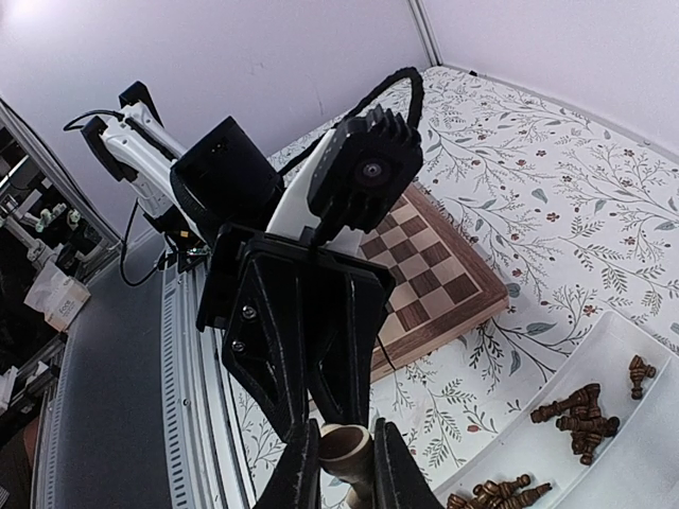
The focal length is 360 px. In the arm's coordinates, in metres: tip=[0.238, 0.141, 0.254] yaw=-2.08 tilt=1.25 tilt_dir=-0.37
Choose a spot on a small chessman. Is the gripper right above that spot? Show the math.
Small chessman: pixel (588, 428)
Where the gripper would land: (451, 495)
Offset right in the picture ≈ 0.127 m
Offset up in the picture ≈ 0.025 m
Picture right, in the arm's axes = (cos(yaw), sin(yaw)) = (cos(-2.08), sin(-2.08)) = (-0.487, -0.873)
Picture up, in the arm's axes = (-sin(yaw), cos(yaw)) = (0.873, -0.487)
Move = offset right · picture right + offset up · picture up = 0.127 · (-0.487, -0.873) + 0.025 · (0.873, -0.487) = (-0.040, -0.123) m
Target = tip + move = (0.238, 0.141) + (-0.040, -0.123) = (0.198, 0.018) m
Distance to move = √((-0.040)² + (-0.123)²) = 0.129 m
Lined up (within 0.02 m)? 0.129 ≥ 0.02, so no
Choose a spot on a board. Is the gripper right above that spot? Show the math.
Board: pixel (447, 292)
Where the gripper would land: (451, 495)
Offset right in the picture ≈ 0.031 m
Offset up in the picture ≈ 0.205 m
Picture right, in the arm's axes = (cos(yaw), sin(yaw)) = (cos(-2.08), sin(-2.08)) = (-0.487, -0.873)
Picture up, in the arm's axes = (-sin(yaw), cos(yaw)) = (0.873, -0.487)
Move = offset right · picture right + offset up · picture up = 0.031 · (-0.487, -0.873) + 0.205 · (0.873, -0.487) = (0.164, -0.127) m
Target = tip + move = (0.238, 0.141) + (0.164, -0.127) = (0.402, 0.014) m
Distance to move = √(0.164² + (-0.127)²) = 0.207 m
Lined up (within 0.02 m)? 0.207 ≥ 0.02, so no
